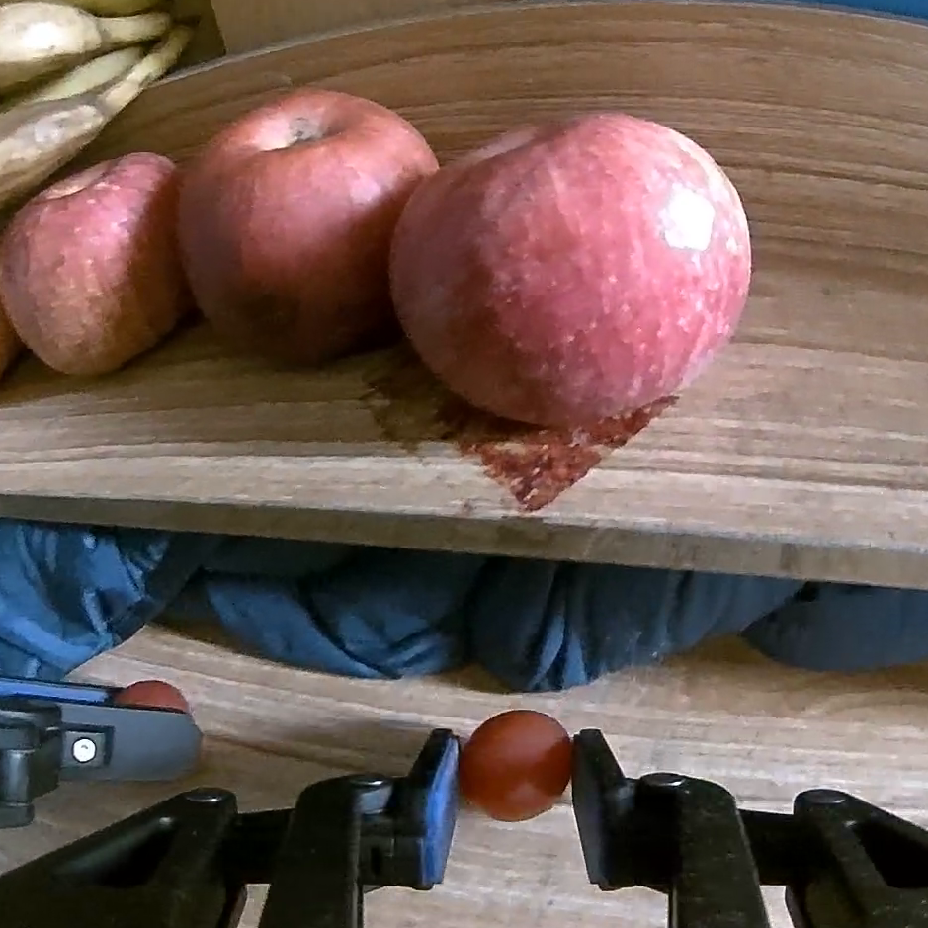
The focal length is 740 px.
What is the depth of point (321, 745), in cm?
18.6
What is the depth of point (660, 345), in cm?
11.9
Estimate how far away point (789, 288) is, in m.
0.165
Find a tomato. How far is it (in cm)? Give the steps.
Pixel: (515, 766)
Opposite edges: (515, 710), (515, 820)
Apparent span = 820 - 710 = 110 px
Actual span ~ 2.1 cm
Depth = focal length * actual span / apparent span = 740 * 2.1 / 110 = 14.1 cm
